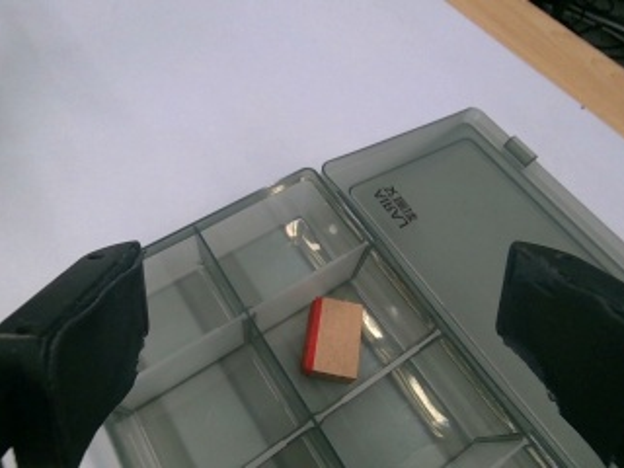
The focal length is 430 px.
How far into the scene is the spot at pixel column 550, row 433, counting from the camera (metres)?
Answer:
0.195 metres.
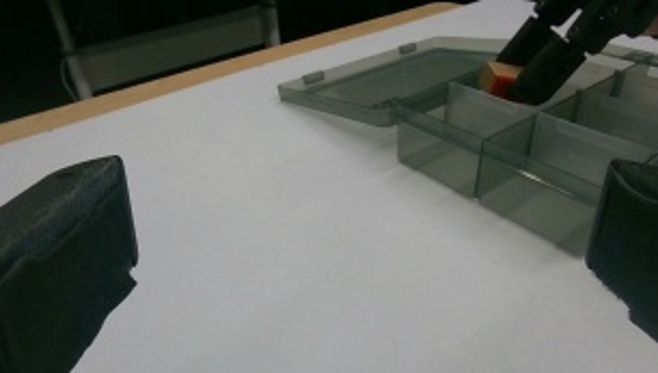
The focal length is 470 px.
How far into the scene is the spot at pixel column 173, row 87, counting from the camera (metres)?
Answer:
0.488 metres.
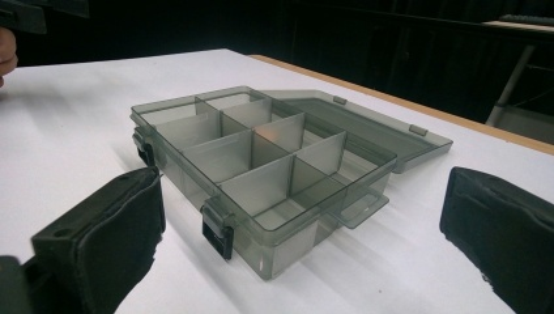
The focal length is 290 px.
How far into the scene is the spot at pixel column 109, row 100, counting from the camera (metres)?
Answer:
0.377 metres.
